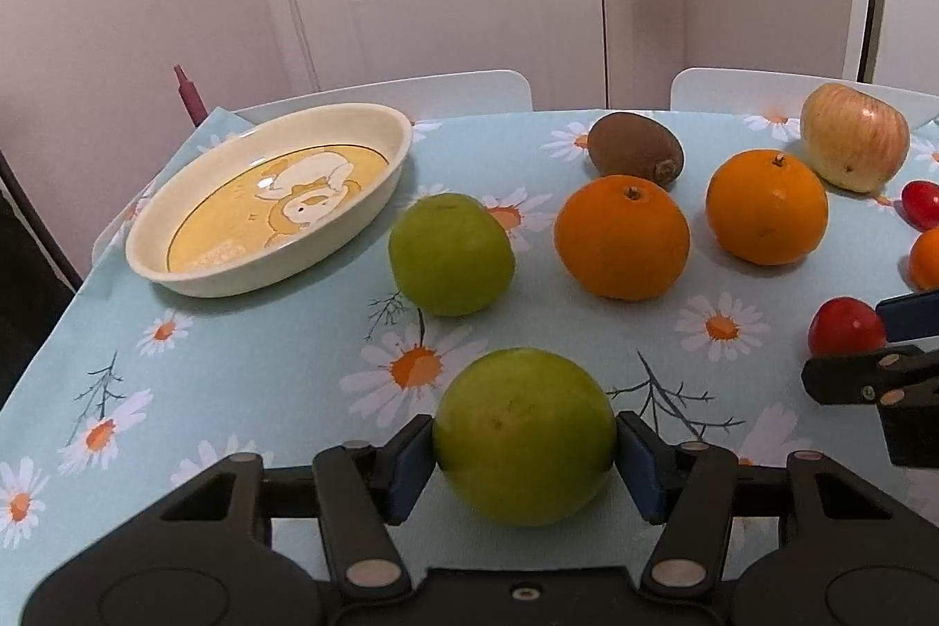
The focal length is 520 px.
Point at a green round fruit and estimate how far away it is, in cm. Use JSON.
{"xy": [525, 427], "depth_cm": 12.2}
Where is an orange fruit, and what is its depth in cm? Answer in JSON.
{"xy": [622, 233], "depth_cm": 19.7}
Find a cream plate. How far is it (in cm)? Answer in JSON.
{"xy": [264, 205], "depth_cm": 30.8}
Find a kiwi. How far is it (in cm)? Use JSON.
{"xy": [626, 142], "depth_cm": 26.7}
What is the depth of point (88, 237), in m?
0.606
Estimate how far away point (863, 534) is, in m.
0.060
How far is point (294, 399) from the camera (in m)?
0.199
